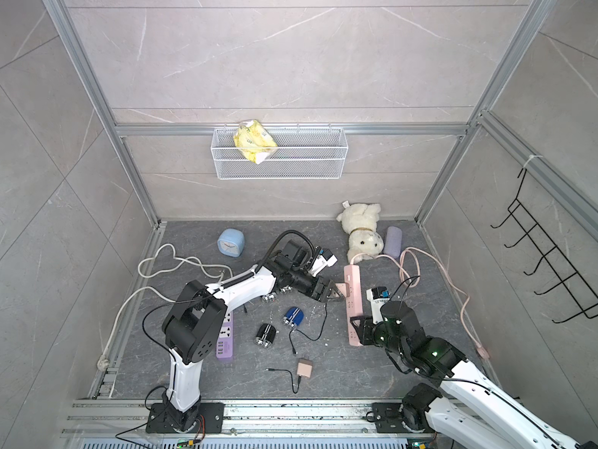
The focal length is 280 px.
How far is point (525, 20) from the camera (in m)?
0.72
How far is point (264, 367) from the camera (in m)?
0.84
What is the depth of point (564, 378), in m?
0.66
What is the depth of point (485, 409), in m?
0.48
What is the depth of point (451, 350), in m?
0.55
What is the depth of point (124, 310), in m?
1.01
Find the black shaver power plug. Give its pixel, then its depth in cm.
(265, 335), 87.3 cm
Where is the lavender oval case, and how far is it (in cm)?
(393, 239), 112.5 cm
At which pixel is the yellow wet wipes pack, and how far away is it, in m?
(251, 138), 0.879 m
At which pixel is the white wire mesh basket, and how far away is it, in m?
(299, 154), 0.908 m
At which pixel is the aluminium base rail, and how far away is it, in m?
(87, 430), 0.741 m
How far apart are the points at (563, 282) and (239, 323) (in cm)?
85.9
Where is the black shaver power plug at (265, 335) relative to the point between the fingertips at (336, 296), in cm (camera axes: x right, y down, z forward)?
-21.1, 13.0, 5.4
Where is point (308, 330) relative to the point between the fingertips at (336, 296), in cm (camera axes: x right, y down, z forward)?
-7.3, 12.8, 9.2
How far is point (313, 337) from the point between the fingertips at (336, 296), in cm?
17.7
